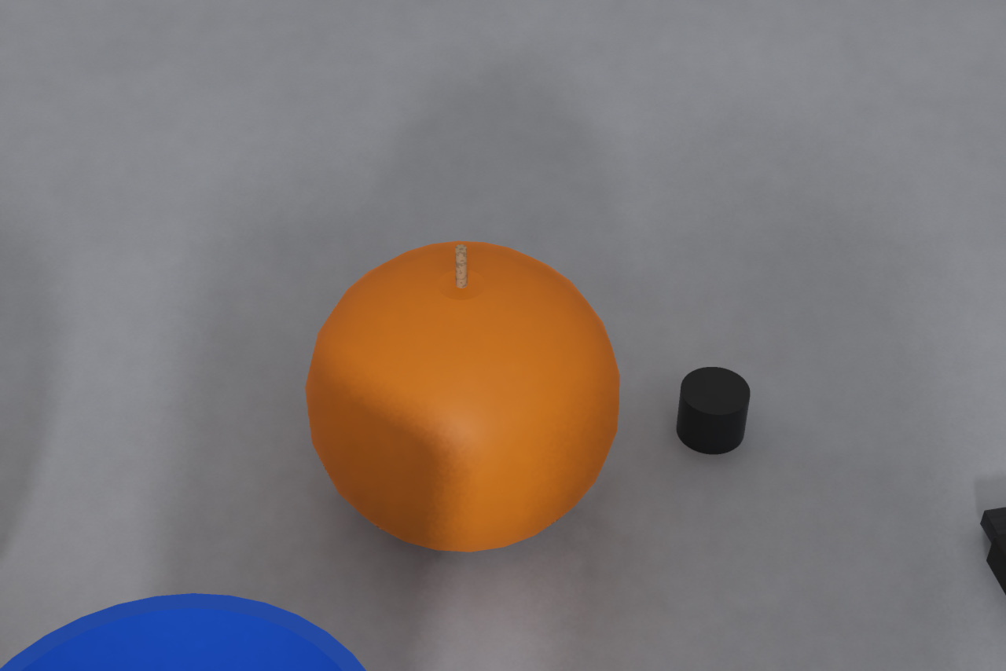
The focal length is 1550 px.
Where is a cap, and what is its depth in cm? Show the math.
Pixel: (713, 410)
Edge pixels: (708, 453), (718, 367)
Apparent span = sqrt((718 - 708)^2 + (453 - 367)^2) = 87 px
Real span ≈ 2.2 cm
Depth = focal length * real span / apparent span = 1550 * 2.2 / 87 = 39.2 cm
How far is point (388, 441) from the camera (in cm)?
32.8
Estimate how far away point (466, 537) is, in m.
0.341
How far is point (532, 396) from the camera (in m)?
0.328
